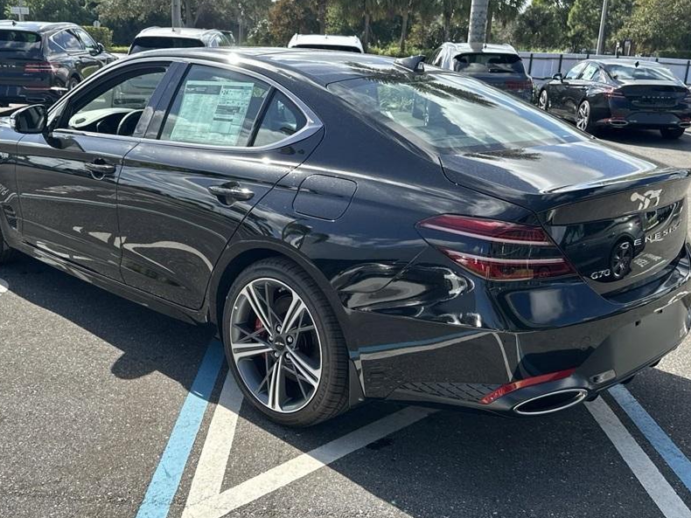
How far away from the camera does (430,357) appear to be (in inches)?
116

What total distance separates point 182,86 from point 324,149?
3.62 feet

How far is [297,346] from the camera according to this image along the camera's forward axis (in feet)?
11.1

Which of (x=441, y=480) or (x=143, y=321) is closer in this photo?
(x=441, y=480)

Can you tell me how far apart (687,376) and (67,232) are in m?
3.48

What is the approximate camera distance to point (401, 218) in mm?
2941

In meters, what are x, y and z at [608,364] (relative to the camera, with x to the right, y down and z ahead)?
(0.99, 0.40, 3.01)

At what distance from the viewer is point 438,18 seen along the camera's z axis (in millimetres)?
51152

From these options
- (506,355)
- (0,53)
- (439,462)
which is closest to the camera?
(506,355)

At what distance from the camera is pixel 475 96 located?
400cm

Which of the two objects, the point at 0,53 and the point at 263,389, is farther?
the point at 0,53

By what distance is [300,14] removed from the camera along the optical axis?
50760mm

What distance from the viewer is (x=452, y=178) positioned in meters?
2.96

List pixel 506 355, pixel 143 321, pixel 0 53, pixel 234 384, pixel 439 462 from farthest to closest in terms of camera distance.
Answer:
pixel 0 53 → pixel 143 321 → pixel 234 384 → pixel 439 462 → pixel 506 355

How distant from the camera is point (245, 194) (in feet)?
11.2

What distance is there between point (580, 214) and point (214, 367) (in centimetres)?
213

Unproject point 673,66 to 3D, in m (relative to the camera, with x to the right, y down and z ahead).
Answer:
(11.85, -6.94, 29.35)

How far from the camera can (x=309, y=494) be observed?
3.00 metres

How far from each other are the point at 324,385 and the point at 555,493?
100 centimetres

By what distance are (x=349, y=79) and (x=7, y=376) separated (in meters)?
2.24

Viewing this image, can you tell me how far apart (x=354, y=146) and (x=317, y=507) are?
56.3 inches

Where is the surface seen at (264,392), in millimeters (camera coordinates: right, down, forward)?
(-367, 607, 3549)
